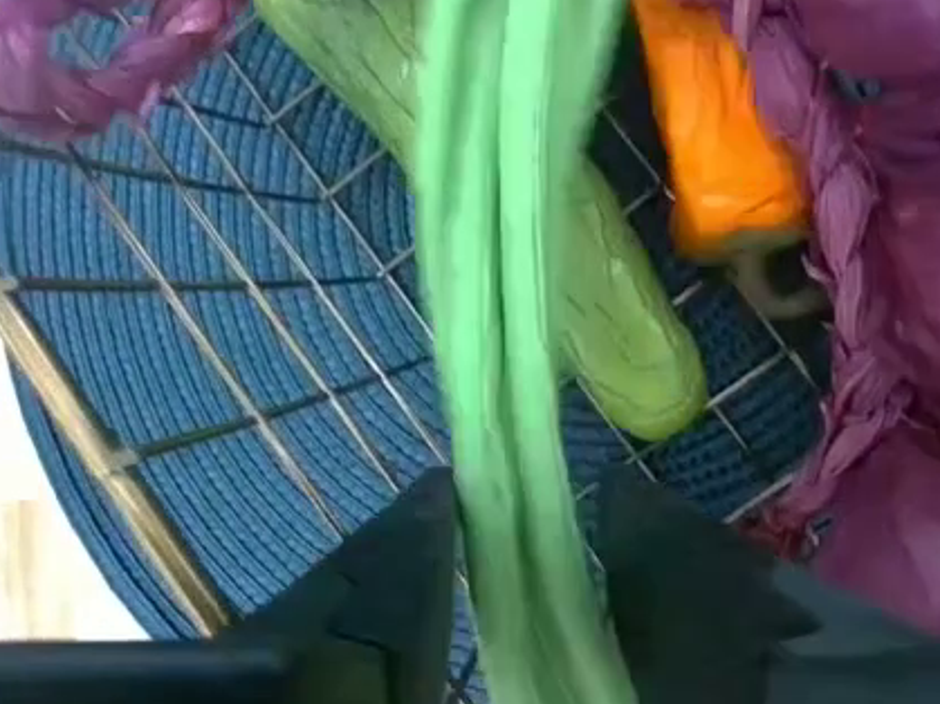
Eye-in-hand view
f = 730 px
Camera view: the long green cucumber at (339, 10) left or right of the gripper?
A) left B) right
A) left
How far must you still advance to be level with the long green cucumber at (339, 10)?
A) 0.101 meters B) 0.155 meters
A) 0.101 meters
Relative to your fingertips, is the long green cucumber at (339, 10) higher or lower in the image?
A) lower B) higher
B) higher
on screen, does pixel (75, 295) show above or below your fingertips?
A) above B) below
A) above
